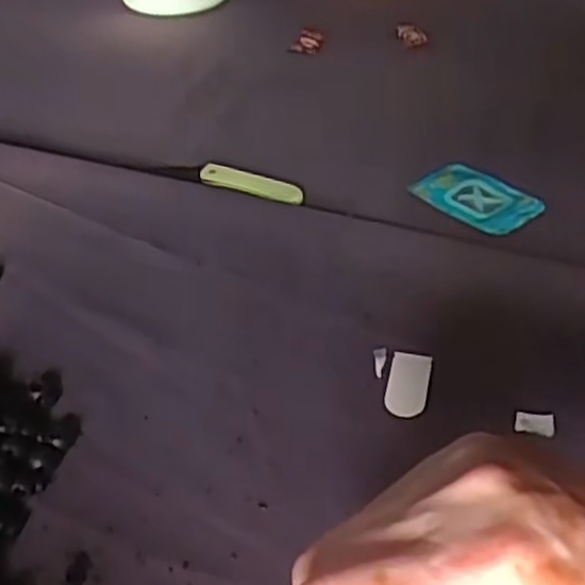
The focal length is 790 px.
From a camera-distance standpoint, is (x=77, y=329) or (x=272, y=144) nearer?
(x=77, y=329)

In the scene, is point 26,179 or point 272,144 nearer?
point 26,179

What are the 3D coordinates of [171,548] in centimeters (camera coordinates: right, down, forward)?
(-6.0, 12.7, 39.6)

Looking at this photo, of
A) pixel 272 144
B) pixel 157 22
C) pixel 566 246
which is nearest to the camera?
pixel 566 246

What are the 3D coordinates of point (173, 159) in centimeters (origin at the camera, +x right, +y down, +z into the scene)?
(-11.0, -12.4, 72.8)

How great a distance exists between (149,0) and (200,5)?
62mm

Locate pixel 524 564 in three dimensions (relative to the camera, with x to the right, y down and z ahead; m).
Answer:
(0.049, 0.058, 0.173)

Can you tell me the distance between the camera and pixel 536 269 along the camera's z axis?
0.56 m

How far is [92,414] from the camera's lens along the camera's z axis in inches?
18.20

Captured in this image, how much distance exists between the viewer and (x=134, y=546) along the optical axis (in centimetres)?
39.8

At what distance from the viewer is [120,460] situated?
1.443 ft

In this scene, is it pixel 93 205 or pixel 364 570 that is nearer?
pixel 364 570

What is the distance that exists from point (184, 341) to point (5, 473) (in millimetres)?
139

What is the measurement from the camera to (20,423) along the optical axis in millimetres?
439

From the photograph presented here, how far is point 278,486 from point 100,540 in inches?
3.74

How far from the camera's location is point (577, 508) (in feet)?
0.64

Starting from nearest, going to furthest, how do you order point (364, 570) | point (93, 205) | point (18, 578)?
point (364, 570) → point (18, 578) → point (93, 205)

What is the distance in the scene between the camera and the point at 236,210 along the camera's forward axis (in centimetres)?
62.6

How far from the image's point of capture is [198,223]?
0.59 m

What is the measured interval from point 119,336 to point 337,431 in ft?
0.51

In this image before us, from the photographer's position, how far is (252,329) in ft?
1.70
